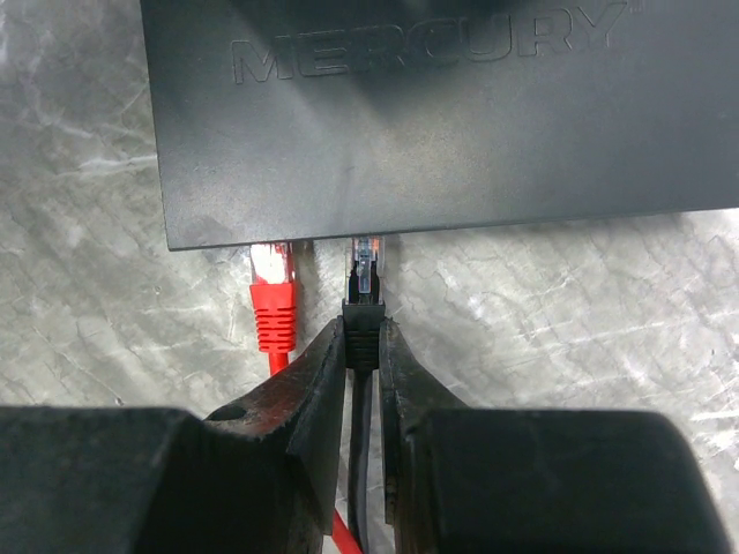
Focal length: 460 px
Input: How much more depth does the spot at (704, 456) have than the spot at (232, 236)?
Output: about 25 mm
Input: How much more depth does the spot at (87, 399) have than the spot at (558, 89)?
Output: about 44 mm
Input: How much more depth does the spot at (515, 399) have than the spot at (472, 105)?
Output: about 34 mm
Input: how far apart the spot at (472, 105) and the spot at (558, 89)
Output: about 23 mm
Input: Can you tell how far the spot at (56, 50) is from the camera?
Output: about 151 mm
